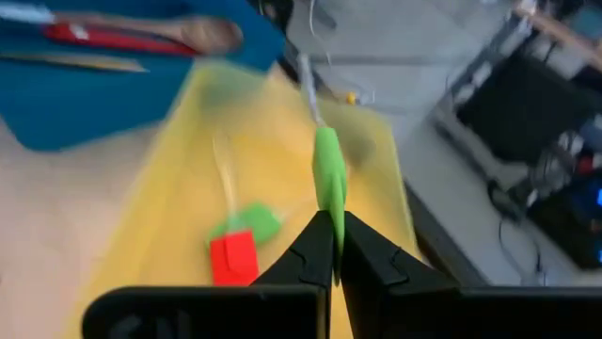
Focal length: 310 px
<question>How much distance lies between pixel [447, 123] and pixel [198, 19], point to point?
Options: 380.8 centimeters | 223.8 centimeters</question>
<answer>223.8 centimeters</answer>
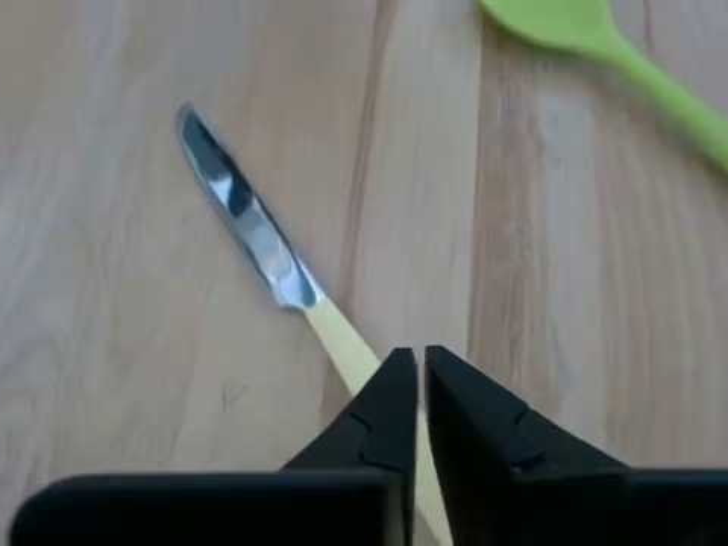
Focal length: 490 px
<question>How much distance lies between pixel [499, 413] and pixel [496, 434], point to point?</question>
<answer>0.7 centimeters</answer>
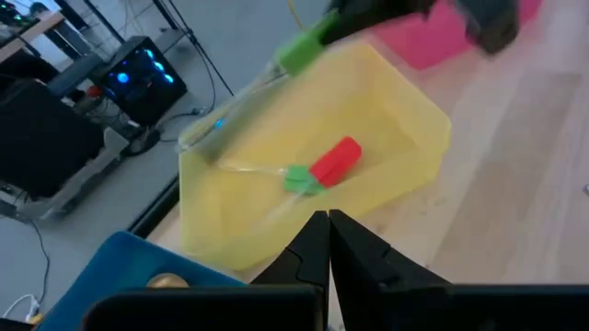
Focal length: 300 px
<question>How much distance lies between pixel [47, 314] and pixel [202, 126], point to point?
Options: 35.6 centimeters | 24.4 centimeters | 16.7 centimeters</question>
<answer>24.4 centimeters</answer>
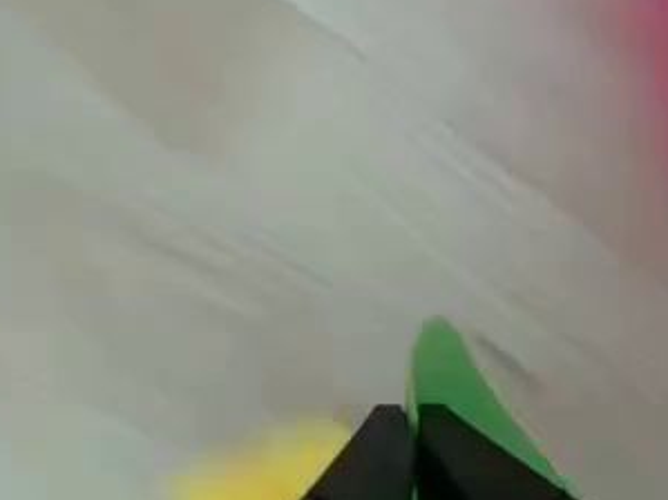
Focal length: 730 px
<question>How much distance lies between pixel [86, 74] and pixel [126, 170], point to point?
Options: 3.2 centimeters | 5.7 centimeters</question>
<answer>3.2 centimeters</answer>
